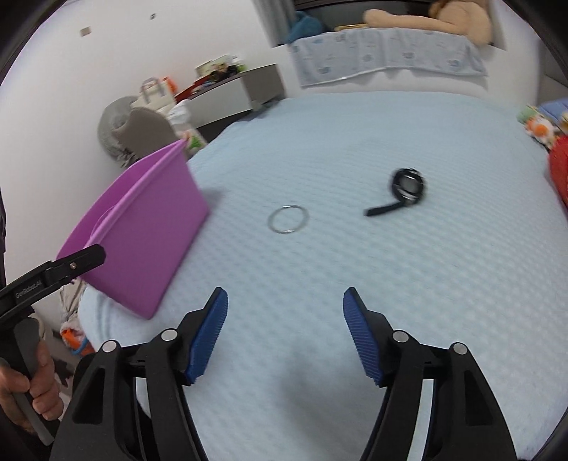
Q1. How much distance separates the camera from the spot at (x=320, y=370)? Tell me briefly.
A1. In camera coordinates, the spot at (x=320, y=370) has a depth of 21.7 cm.

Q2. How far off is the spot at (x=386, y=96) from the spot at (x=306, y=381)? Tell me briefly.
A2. Measured in 3D, the distance from the spot at (x=306, y=381) to the spot at (x=386, y=96) is 112.2 cm.

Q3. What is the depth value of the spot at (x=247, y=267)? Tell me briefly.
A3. The distance between the lens and the spot at (x=247, y=267) is 35.3 cm.

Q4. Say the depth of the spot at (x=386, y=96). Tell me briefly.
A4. The spot at (x=386, y=96) lies at roughly 78.4 cm from the camera.

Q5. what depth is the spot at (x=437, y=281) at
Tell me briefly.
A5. The z-distance from the camera to the spot at (x=437, y=281) is 23.8 cm.

